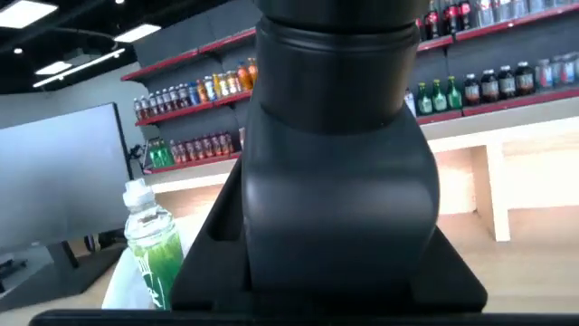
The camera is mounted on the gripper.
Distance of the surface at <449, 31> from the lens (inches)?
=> About 69 in
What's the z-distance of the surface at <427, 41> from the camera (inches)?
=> About 70 in
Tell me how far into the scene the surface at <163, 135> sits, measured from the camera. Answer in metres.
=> About 2.69 m
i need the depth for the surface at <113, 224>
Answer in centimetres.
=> About 70 cm
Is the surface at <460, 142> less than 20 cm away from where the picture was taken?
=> No
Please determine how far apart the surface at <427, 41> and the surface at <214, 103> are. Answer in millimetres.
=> About 1552 mm
